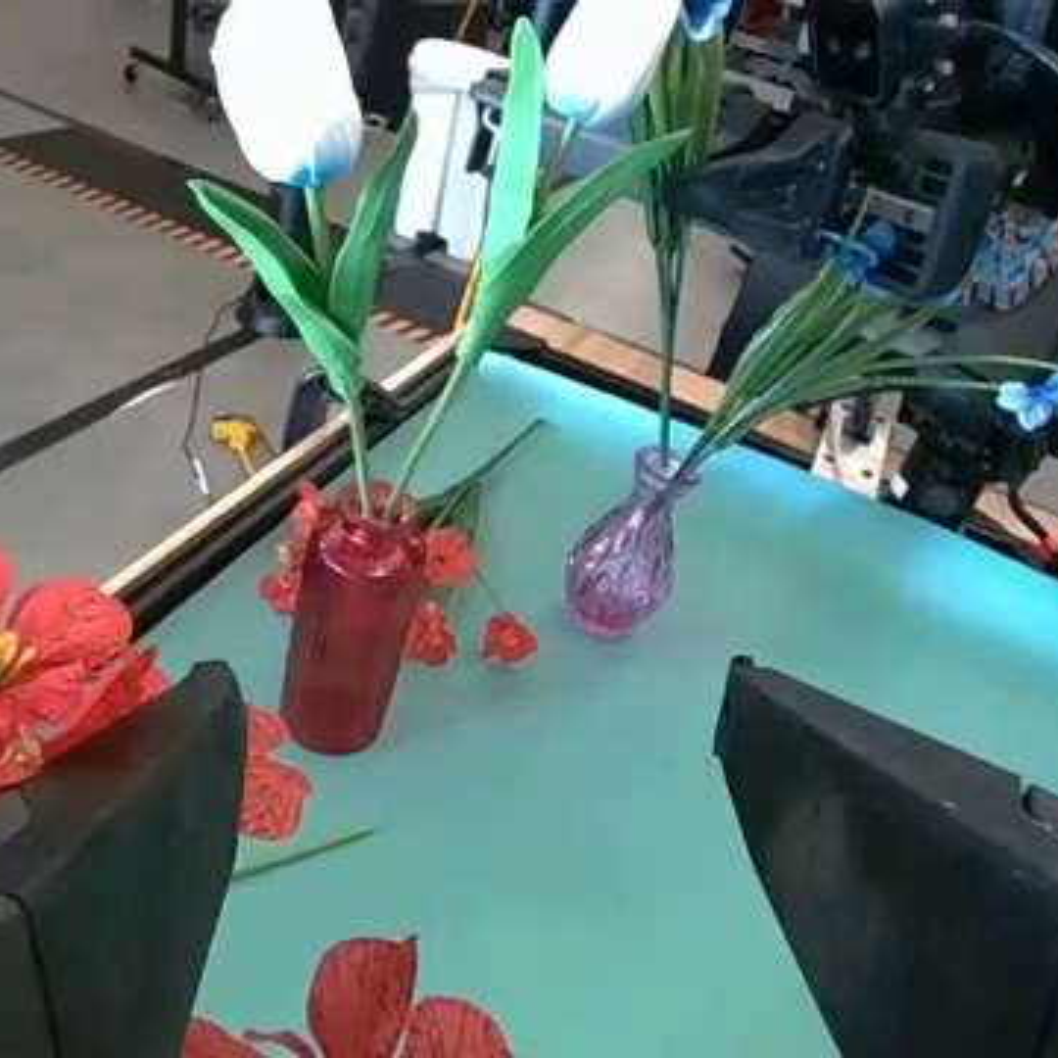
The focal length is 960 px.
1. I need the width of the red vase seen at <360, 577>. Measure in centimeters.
4.7 cm
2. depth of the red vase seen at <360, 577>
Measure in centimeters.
39.2 cm
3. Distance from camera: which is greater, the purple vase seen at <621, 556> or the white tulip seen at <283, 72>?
The purple vase
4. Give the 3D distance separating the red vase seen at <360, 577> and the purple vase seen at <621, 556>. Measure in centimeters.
19.3 cm
